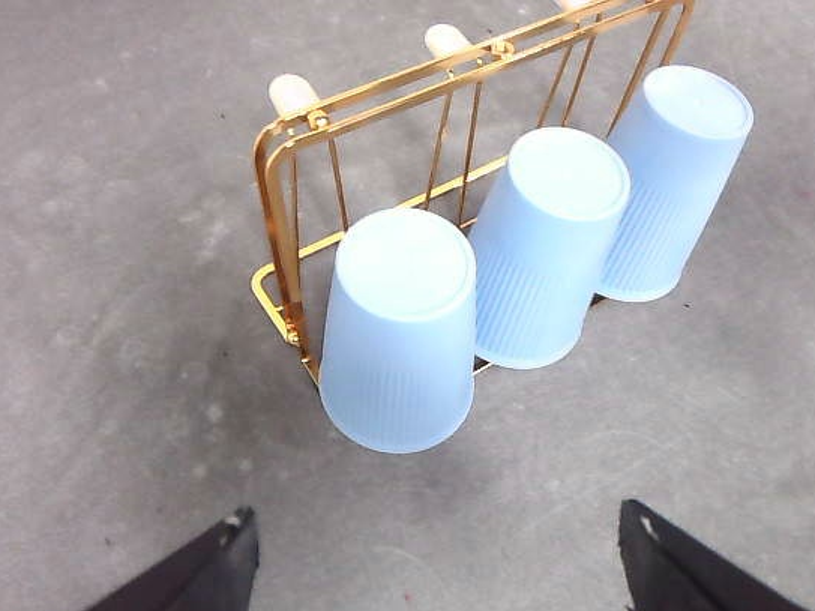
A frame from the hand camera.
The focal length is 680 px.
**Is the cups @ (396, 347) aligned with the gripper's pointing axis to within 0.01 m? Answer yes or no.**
no

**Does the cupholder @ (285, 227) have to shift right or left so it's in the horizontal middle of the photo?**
right

